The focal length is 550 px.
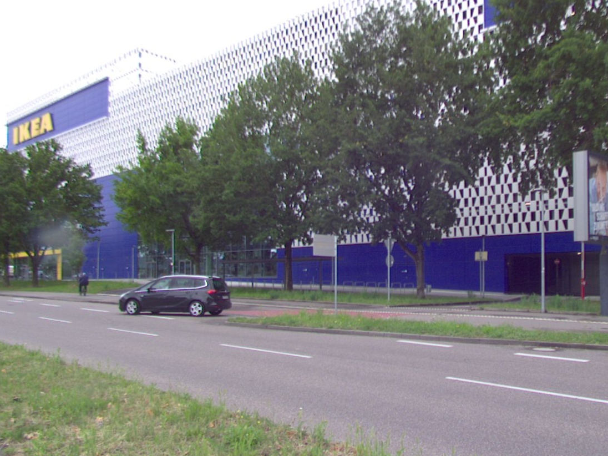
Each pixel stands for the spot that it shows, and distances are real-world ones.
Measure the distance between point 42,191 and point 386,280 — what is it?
3692 centimetres

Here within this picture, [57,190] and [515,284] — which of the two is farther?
[57,190]

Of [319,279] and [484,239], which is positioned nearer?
[484,239]

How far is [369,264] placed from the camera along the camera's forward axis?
50833 millimetres

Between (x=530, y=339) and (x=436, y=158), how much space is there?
15.0 m

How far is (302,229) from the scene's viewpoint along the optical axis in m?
37.2

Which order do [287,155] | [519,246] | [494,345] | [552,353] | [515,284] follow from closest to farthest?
1. [552,353]
2. [494,345]
3. [287,155]
4. [519,246]
5. [515,284]

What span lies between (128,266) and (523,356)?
77579 millimetres

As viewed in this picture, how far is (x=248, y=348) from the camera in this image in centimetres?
1168

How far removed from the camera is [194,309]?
22.5 metres

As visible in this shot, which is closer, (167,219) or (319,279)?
(167,219)

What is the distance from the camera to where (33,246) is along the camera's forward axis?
203 feet

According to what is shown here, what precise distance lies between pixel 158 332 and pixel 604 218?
569 inches

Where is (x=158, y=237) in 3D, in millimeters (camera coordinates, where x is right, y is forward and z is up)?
(-11149, 45363, -804)

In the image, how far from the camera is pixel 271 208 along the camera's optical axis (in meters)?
37.7

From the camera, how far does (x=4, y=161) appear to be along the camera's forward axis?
204ft

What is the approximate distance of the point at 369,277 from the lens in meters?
50.7

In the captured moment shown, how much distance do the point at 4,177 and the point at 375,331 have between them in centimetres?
5696

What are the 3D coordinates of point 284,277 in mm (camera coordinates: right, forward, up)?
(-1615, 48189, -4134)

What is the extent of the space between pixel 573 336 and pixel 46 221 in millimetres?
60086

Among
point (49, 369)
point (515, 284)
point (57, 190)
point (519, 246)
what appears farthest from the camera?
point (57, 190)

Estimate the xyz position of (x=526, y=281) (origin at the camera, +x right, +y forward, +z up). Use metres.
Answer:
(25.41, 60.38, -5.88)

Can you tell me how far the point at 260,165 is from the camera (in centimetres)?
3580
